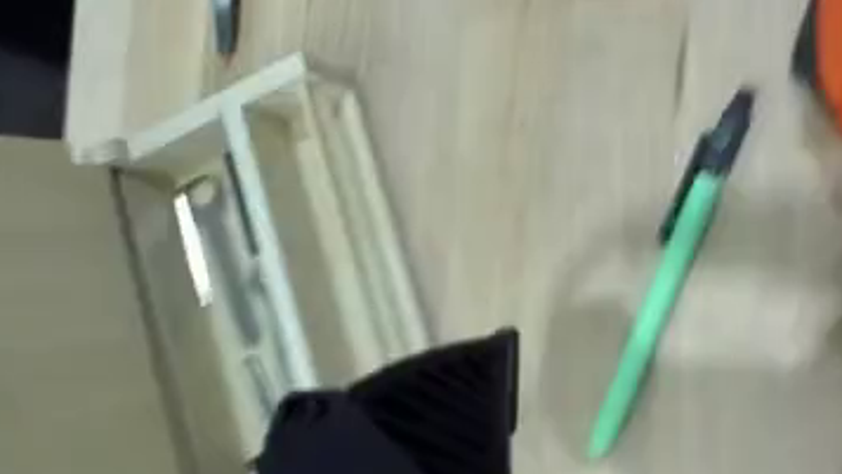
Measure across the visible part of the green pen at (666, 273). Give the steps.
Physical size: about 14.9 cm
Edge pixels: (589, 458), (744, 88)
Apparent size = sqrt((744 - 589)^2 + (458 - 88)^2) = 401 px
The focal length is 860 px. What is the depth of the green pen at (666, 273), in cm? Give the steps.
Depth = focal length * physical size / apparent size = 860 * 14.9 / 401 = 32.0 cm
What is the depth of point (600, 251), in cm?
33.4
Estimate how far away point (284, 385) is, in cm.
37.7
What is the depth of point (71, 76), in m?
0.445
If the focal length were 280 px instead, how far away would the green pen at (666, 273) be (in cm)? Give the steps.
Depth = focal length * physical size / apparent size = 280 * 14.9 / 401 = 10.4 cm
